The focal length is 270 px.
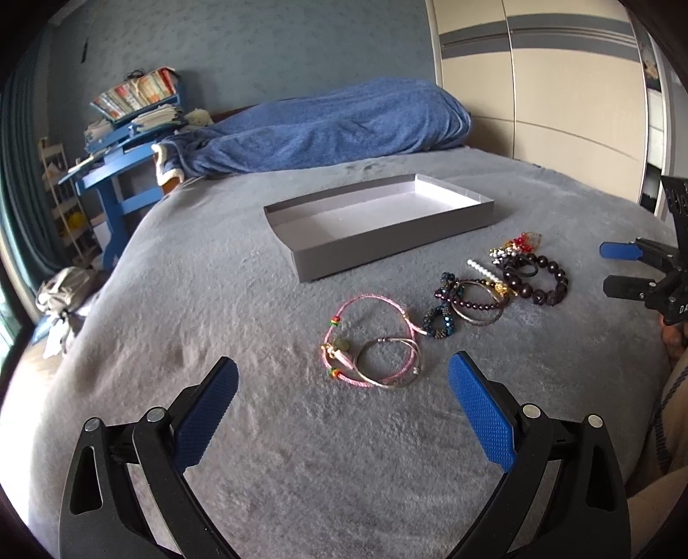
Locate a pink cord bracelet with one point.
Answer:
(365,344)

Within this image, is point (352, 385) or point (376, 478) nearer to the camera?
point (376, 478)

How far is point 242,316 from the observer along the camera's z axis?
231 mm

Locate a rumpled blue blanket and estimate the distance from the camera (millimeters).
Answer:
(317, 125), 937 millimeters

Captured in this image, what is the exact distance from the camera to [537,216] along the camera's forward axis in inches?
14.27

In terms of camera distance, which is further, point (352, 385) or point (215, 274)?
point (215, 274)

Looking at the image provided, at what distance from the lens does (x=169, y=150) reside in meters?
0.76

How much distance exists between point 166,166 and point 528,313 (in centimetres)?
112.8

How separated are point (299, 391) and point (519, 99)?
181.5 cm

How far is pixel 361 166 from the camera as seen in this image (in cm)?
77.2

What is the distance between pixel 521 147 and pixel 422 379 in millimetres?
1728

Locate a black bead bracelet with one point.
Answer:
[537, 275]

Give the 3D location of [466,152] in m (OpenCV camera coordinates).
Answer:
(0.506, -0.543, 0.914)

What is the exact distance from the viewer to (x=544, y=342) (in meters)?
0.16

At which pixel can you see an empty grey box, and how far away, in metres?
[387, 245], 0.277 metres

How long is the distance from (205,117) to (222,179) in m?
0.83

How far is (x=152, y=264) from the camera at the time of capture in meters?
0.33

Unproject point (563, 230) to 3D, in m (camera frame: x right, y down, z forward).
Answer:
(0.355, -0.087, 0.314)

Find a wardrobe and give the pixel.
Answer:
(559,86)

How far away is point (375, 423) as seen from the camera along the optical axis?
13.5cm

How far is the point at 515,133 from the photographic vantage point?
1.19 meters

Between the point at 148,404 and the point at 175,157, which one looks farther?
the point at 175,157
